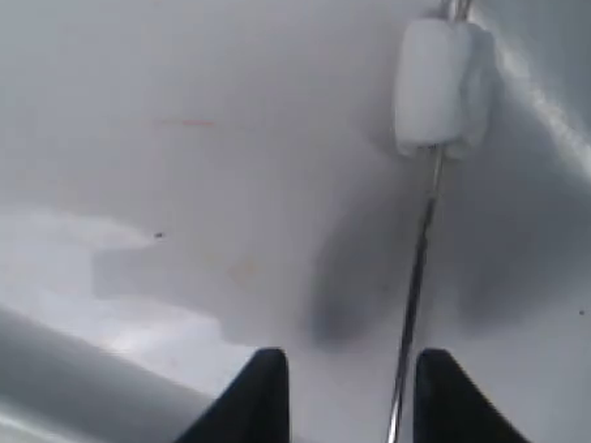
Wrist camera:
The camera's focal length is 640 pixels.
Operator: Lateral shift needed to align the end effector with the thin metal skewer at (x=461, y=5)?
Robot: right 0.022 m
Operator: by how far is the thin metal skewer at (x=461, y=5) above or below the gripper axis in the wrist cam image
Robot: up 0.067 m
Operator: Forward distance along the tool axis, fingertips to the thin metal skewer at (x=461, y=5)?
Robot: 0.040 m
